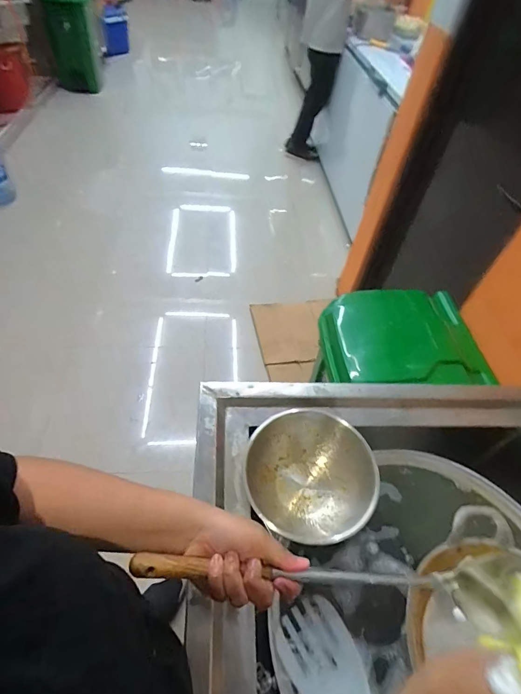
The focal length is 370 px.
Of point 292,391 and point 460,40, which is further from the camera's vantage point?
point 460,40

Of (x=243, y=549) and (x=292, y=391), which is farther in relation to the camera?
(x=292, y=391)

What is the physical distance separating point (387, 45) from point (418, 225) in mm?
1165

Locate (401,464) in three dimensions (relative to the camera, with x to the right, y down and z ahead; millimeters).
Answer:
(247, 207, 655)

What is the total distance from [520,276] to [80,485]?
0.971 m

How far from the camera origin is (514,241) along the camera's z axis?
2.775 ft

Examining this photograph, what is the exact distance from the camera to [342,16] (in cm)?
214.5

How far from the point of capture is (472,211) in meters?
1.492

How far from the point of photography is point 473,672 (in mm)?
323

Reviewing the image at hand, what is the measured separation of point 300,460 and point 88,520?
1.165 feet

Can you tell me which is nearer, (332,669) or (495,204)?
(332,669)

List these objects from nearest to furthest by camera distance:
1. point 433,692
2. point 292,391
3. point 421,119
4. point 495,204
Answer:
1. point 433,692
2. point 292,391
3. point 421,119
4. point 495,204

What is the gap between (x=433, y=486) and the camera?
2.092 ft

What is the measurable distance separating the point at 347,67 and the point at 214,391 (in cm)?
241.8

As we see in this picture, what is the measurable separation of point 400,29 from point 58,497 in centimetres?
277.4

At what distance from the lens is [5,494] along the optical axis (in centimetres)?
31.4

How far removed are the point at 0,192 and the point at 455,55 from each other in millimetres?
2228

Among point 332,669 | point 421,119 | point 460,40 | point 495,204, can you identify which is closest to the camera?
point 332,669

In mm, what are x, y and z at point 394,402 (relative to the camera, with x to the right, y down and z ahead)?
(234, 97, 651)

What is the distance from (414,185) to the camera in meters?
1.405

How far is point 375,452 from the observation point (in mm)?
657

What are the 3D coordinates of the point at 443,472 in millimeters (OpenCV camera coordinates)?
(318, 219, 647)

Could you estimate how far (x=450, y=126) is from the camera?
4.035 ft
